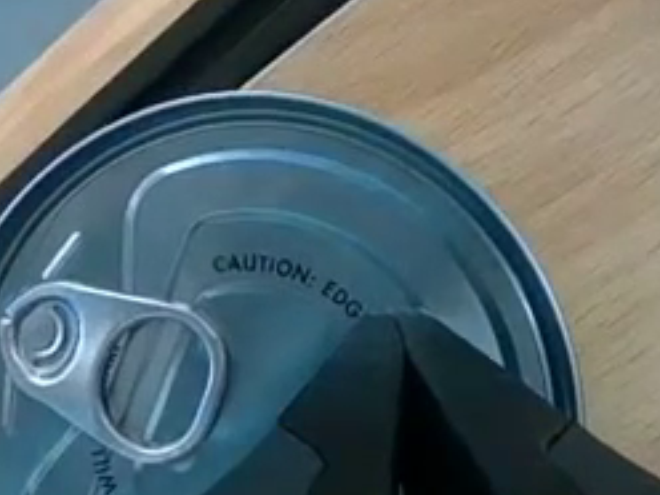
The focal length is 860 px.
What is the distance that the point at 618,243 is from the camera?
13.2cm

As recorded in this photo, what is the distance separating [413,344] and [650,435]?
0.06 m

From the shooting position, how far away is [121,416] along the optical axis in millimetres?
119

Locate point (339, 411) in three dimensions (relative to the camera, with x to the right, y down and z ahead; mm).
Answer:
(1, 14, 78)

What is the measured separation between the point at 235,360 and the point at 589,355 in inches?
2.15

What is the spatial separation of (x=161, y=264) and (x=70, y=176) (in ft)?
0.06

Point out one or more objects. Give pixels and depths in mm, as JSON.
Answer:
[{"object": "silver-topped tin", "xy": [134, 347], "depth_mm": 119}]

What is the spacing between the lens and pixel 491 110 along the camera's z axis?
0.14m

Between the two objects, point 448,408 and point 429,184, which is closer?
point 448,408

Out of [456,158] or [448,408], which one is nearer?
[448,408]

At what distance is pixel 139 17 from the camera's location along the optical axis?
164 millimetres

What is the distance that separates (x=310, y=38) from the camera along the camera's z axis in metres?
0.14

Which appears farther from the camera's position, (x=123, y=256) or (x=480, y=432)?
(x=123, y=256)

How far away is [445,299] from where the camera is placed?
11.4cm

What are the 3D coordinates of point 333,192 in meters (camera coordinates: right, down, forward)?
(0.001, -0.007, 0.116)

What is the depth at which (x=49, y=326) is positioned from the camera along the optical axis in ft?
0.40

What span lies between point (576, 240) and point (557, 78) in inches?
1.00

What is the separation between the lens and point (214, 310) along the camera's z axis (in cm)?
11.8
